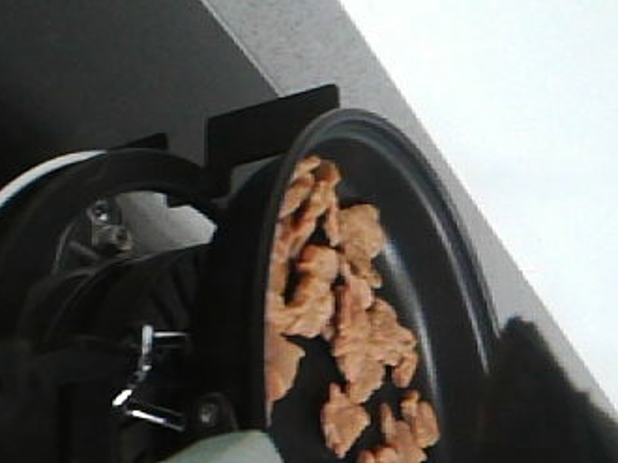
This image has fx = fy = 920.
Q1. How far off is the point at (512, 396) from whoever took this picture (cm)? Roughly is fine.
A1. Close to 11 cm.

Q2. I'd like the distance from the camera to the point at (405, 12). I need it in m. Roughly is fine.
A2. Roughly 0.48 m.

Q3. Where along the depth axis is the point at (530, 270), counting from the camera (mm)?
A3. Around 687 mm.

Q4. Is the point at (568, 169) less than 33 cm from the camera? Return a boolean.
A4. False

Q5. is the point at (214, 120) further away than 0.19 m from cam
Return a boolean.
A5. True

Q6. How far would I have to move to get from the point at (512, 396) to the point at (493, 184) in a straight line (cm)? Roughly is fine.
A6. It comes to 50 cm.

